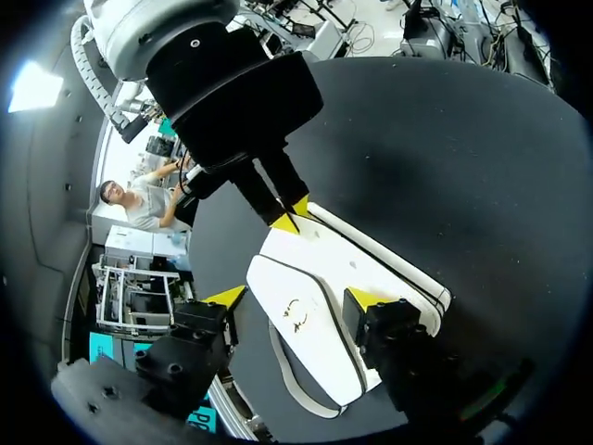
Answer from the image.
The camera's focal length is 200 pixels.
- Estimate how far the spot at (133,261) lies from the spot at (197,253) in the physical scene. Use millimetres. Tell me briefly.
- Estimated: 3737 mm.
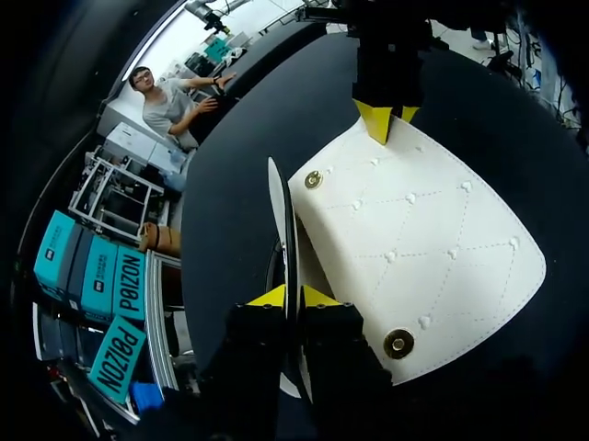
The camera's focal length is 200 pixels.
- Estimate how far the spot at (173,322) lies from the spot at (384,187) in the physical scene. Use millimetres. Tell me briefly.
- Estimated: 1236 mm.
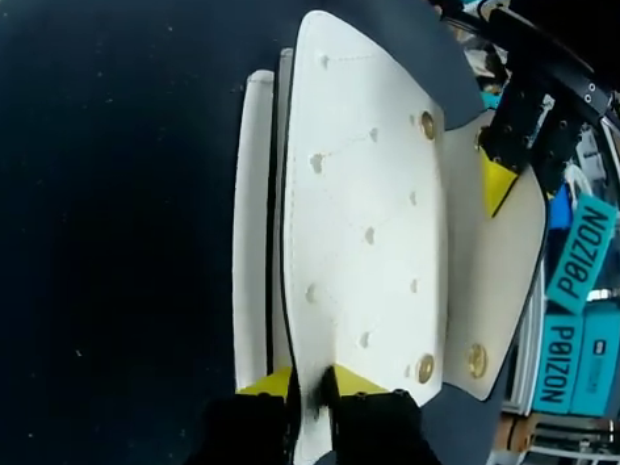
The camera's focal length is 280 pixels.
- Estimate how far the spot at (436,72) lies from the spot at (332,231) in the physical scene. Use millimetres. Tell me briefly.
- Estimated: 338 mm.
